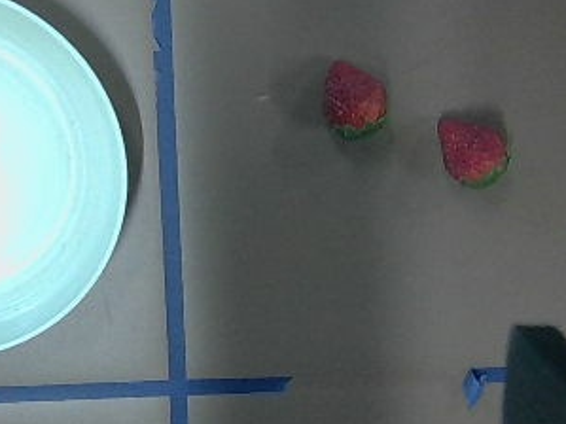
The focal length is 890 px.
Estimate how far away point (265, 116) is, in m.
0.461
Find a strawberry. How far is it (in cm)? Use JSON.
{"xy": [354, 95], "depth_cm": 43.1}
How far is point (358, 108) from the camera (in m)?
0.430
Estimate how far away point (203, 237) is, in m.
0.475
